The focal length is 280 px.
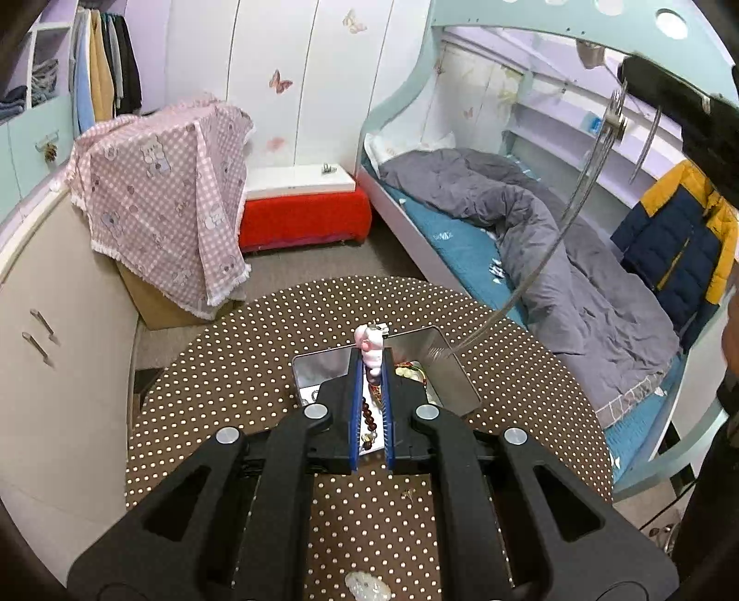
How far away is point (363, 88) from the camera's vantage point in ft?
4.222

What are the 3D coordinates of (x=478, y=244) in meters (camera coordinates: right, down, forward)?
(0.425, -0.164, 1.068)

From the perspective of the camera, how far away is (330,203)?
1.347m

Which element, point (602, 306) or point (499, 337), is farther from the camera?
point (602, 306)

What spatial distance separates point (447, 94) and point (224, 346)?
1.825 m

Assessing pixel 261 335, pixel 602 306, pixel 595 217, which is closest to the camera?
pixel 261 335

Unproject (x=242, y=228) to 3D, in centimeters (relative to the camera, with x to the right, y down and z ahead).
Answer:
(-60.9, -27.3, 124.3)

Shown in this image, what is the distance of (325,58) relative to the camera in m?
1.096

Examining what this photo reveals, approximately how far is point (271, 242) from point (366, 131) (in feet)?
2.671

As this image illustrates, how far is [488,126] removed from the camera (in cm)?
167.8

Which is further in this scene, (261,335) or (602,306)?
(602,306)

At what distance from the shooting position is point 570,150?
1297 millimetres

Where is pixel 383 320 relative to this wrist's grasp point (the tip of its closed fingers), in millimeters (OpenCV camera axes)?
(15, 7, 221)

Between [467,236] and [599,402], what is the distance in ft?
2.609

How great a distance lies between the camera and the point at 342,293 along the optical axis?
0.373 m

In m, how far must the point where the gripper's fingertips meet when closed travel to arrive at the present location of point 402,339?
0.136

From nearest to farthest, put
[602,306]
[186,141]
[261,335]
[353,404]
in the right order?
[353,404] < [261,335] < [186,141] < [602,306]

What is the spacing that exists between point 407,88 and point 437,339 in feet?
5.227

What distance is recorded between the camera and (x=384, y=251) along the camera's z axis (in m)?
1.630

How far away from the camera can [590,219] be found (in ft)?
4.260

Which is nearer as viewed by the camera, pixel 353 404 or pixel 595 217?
pixel 353 404

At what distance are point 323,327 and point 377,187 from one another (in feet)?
3.980

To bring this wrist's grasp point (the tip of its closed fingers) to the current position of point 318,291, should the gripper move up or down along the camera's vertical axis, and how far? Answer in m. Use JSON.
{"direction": "up", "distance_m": 0.027}

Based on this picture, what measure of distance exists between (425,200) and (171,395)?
1190mm

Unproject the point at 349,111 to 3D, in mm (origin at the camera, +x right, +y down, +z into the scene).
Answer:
(-116, -964, 1366)

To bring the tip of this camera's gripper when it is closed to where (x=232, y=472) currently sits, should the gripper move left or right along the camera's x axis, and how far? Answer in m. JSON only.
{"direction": "left", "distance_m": 0.033}

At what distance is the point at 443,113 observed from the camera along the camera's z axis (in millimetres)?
1525
